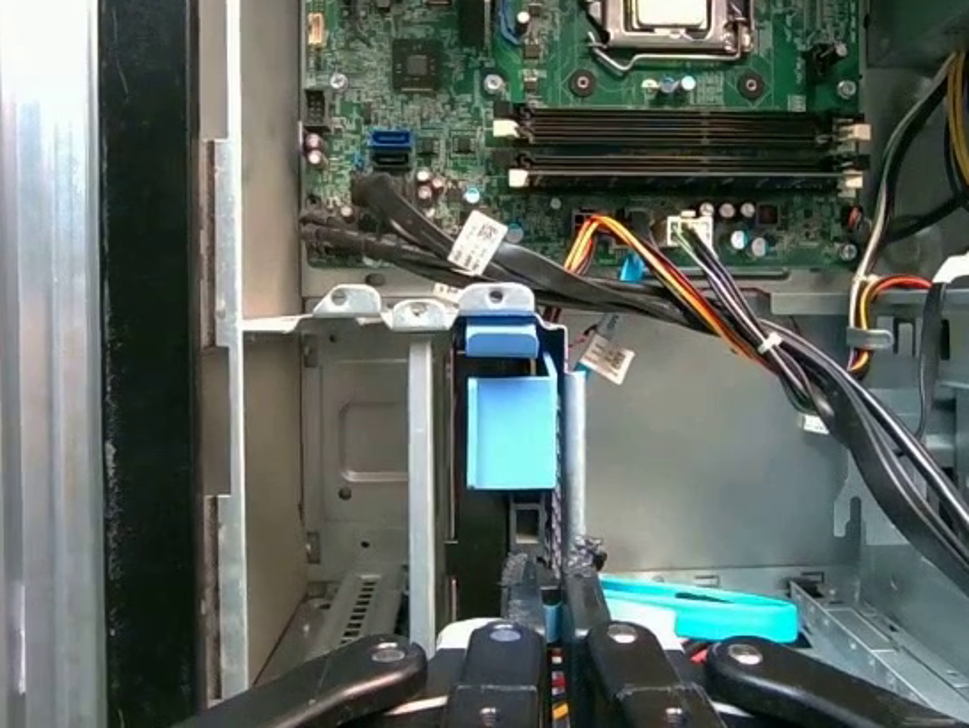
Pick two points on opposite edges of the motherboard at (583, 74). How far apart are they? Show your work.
Actual size ~ 24.2 cm
Edge pixels: (306, 74), (859, 74)
Apparent size = 859 - 306 = 553 px
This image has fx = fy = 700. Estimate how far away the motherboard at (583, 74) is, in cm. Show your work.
Distance = focal length * actual size / apparent size = 700 * 24.2 / 553 = 30.6 cm
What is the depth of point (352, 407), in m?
0.313
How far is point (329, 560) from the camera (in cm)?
31.1
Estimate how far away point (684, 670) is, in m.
0.105
